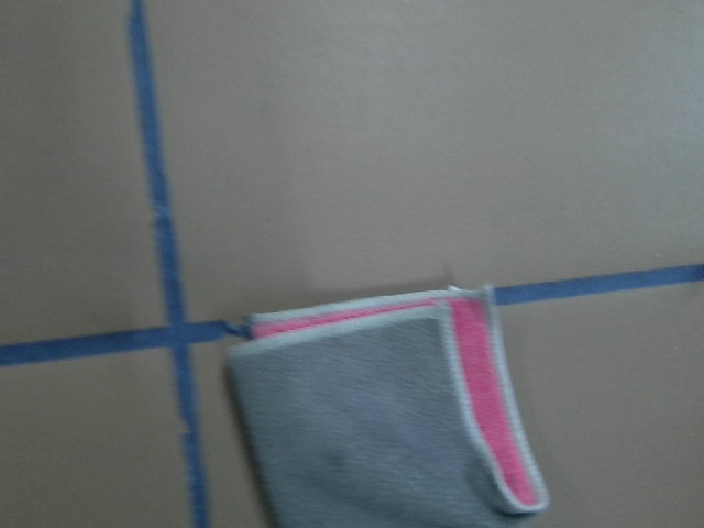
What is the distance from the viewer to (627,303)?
0.983 ft

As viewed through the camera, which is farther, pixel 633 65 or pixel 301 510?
pixel 633 65

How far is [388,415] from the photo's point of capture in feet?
0.877

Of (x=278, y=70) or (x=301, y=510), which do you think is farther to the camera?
(x=278, y=70)

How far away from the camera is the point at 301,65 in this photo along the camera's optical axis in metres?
0.282

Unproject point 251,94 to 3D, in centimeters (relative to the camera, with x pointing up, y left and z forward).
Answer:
(9.3, 5.4, 27.6)

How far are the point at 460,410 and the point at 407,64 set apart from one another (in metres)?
0.195

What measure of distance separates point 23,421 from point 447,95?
27.6 centimetres

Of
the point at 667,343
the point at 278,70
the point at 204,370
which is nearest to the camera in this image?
the point at 204,370

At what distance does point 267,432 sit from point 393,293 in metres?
0.097

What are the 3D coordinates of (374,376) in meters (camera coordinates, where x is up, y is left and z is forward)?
(-0.058, -0.012, 0.268)

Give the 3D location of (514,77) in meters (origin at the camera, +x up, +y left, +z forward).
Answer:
(0.112, -0.095, 0.301)

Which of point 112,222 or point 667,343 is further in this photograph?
point 667,343

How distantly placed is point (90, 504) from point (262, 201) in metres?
0.169

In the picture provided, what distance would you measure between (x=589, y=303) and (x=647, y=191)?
79 millimetres

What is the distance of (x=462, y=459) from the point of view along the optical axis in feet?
0.877

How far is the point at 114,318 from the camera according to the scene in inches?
9.99

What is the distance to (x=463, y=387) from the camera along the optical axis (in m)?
0.274

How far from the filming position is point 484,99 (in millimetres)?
297

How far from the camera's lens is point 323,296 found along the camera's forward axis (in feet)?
0.895

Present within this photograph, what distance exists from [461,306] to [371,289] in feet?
0.166

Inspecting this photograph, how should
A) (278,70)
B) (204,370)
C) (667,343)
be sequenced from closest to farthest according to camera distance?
(204,370) < (278,70) < (667,343)

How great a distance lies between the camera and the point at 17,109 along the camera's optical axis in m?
0.255
